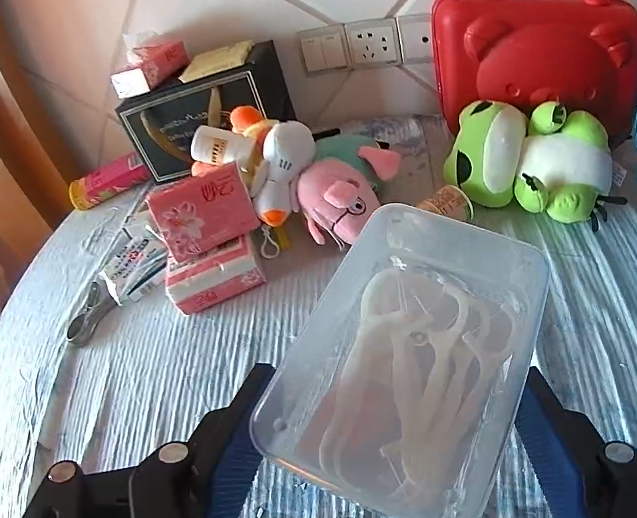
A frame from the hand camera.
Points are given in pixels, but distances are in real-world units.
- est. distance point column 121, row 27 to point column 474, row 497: 0.862 metres
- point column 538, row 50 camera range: 0.401 metres
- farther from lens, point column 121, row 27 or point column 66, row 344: point column 121, row 27
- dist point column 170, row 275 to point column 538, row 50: 0.532 metres
